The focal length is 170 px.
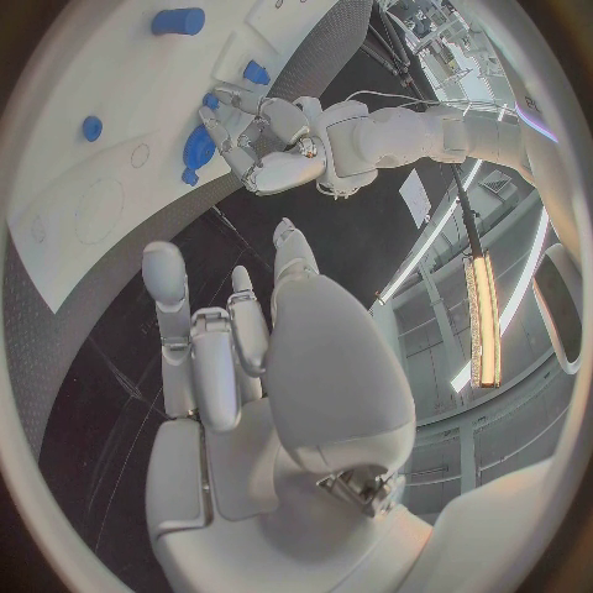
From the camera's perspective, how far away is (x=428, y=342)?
2093 mm

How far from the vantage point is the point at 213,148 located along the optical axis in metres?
0.198

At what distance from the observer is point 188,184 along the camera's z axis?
231 millimetres

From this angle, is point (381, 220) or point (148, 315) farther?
point (381, 220)

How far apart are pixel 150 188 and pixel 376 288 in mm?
1240

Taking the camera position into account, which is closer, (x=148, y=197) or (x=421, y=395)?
(x=148, y=197)

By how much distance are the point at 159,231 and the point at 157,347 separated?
574 millimetres

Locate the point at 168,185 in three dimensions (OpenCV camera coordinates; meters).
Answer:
(-0.178, -0.129, 0.186)

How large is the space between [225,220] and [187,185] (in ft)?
2.151

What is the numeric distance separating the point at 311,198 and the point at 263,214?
0.282 metres

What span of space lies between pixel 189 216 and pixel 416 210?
134.6 cm

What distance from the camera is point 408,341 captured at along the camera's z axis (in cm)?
245.9

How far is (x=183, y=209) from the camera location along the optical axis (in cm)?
26.7

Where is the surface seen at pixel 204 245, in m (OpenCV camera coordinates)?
(-0.423, -0.200, 0.745)

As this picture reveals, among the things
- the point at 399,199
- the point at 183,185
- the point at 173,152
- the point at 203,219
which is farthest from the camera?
the point at 399,199

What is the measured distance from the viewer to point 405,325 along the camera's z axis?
2.628 metres

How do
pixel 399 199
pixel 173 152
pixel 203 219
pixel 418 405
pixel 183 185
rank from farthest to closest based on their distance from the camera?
pixel 418 405, pixel 399 199, pixel 203 219, pixel 183 185, pixel 173 152

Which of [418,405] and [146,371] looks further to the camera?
[418,405]

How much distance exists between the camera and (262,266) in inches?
34.74

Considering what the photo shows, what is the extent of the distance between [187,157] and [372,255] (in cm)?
109.6

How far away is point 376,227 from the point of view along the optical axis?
97.3 centimetres

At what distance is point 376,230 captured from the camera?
38.48 inches

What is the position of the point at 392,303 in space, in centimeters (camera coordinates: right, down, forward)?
(193.3, 10.9, 285.3)
